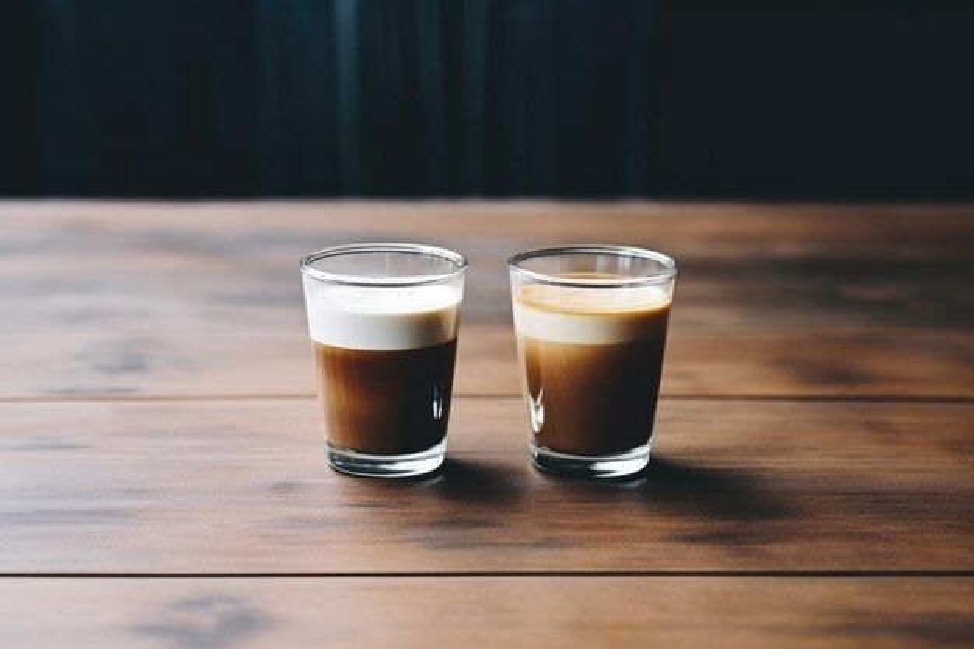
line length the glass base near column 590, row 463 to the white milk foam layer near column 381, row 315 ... 10.0 cm
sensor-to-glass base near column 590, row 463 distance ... 68.3 cm
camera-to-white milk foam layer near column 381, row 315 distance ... 66.7 cm
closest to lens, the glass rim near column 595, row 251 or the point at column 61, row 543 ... The point at column 61, row 543
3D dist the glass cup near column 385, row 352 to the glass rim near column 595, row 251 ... 10.6 cm
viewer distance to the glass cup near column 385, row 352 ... 67.2 cm
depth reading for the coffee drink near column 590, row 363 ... 67.9 cm
